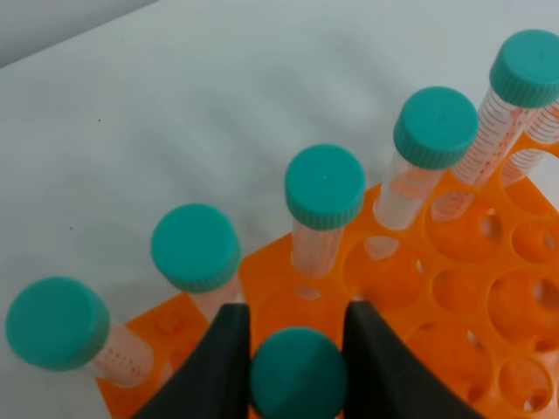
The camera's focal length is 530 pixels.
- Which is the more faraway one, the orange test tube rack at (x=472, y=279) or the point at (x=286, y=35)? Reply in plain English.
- Of the orange test tube rack at (x=472, y=279) and the point at (x=286, y=35), the more distant from the viewpoint is the point at (x=286, y=35).
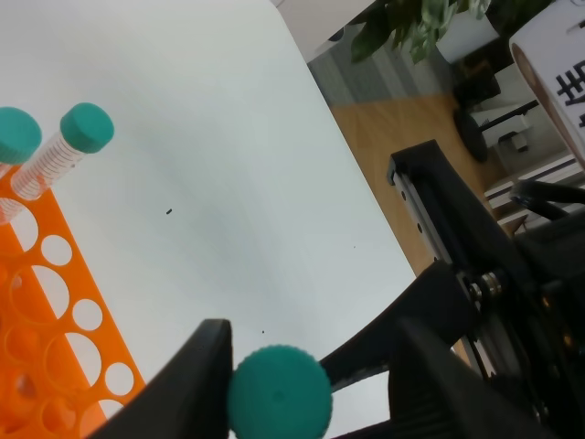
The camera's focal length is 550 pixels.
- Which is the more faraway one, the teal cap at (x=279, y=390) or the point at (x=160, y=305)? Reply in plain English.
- Of the teal cap at (x=279, y=390) and the point at (x=160, y=305), the more distant from the viewpoint is the point at (x=160, y=305).
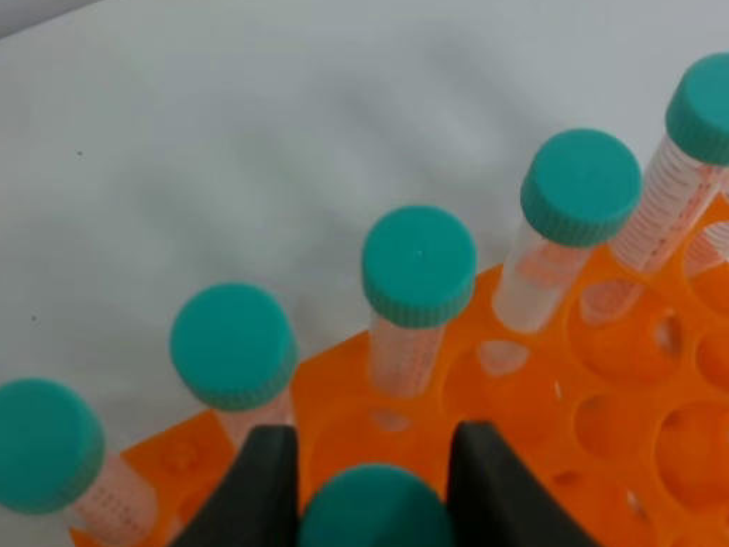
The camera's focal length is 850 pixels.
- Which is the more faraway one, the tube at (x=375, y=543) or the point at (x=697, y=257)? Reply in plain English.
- Of the tube at (x=375, y=543) and the point at (x=697, y=257), the more distant from the viewpoint is the point at (x=697, y=257).
